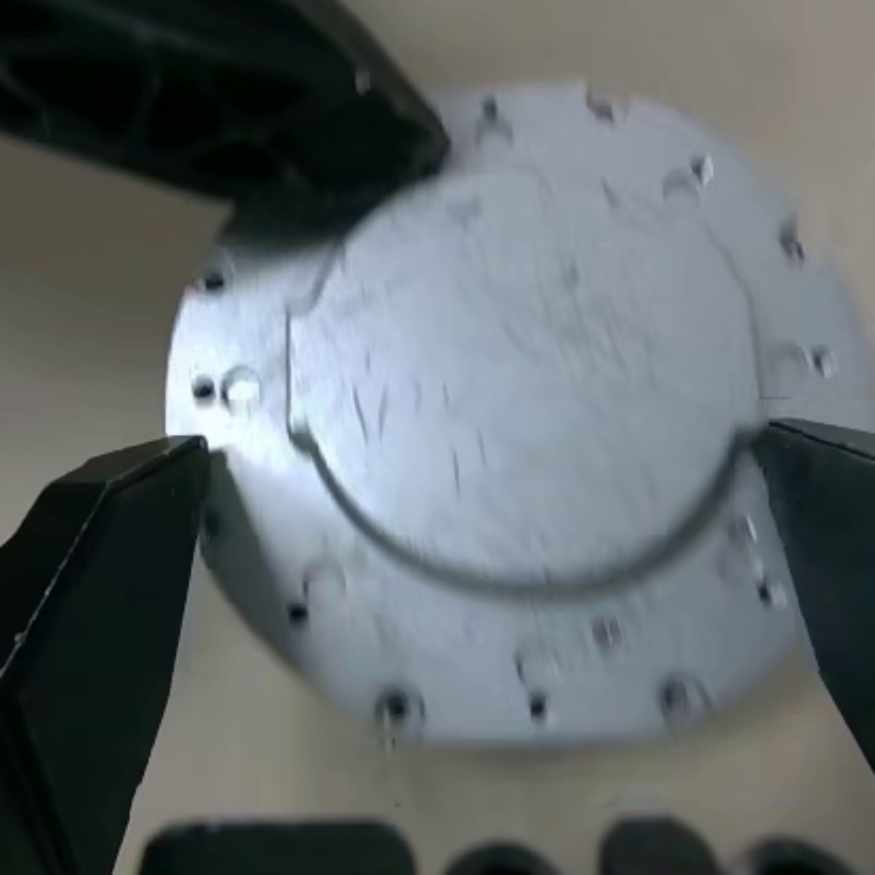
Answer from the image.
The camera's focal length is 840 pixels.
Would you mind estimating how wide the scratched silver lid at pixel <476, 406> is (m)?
About 0.082 m.
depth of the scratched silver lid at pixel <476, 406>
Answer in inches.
About 3.9 in.
